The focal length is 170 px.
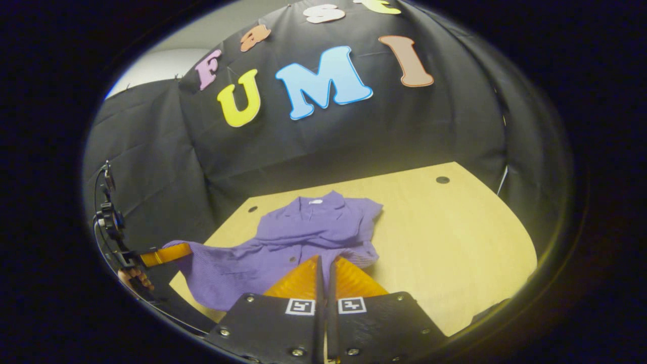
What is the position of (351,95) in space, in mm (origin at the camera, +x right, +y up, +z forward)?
(99, 372, 496)

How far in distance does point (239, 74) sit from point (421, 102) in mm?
866

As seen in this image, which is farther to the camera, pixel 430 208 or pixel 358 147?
pixel 358 147

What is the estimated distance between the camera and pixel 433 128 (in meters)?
0.506

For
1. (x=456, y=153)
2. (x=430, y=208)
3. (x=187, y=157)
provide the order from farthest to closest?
1. (x=187, y=157)
2. (x=456, y=153)
3. (x=430, y=208)

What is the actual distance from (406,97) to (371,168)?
0.366 metres

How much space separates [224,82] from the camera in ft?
1.942

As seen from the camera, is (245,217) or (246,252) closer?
(246,252)

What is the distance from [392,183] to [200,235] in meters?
1.449

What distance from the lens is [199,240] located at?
1.033m

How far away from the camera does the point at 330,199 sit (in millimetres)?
577

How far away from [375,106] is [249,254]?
2.284ft

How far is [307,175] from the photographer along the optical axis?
74.6 centimetres

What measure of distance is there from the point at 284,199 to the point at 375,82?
67.7 centimetres

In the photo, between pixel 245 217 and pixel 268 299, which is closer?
pixel 268 299

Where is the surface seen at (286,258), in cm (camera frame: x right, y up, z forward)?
(-9.5, -20.7, 37.0)

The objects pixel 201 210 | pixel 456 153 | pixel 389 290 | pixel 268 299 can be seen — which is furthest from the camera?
pixel 201 210

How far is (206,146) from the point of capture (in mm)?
815

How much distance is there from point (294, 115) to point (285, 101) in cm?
8.4

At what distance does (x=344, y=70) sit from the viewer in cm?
44.2

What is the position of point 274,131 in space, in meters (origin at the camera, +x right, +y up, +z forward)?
(-0.224, 0.280, 0.668)

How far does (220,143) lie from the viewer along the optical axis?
77.3cm

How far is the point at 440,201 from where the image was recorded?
39.3 cm
